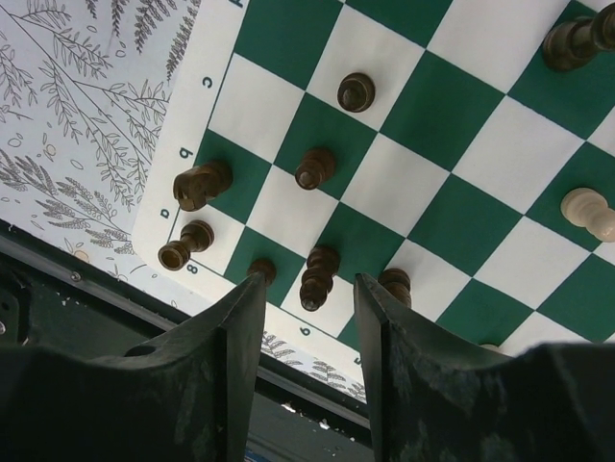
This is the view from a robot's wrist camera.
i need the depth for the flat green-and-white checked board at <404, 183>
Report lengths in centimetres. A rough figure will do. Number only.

17

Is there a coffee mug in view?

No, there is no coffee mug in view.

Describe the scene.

A green-and-white chessboard with several dark brown pieces and a few pale ones lies on a white cloth printed with dark fern-like plants. Two black gripper fingers reach in from the bottom of the view. A dark surface shows past the edge of the cloth at the lower left.

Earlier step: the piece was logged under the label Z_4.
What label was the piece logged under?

The piece was logged under the label Z_4.

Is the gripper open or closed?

The gripper is open, with a gap between its two fingers.

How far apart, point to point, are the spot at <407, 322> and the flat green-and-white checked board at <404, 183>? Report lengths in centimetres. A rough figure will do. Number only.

9

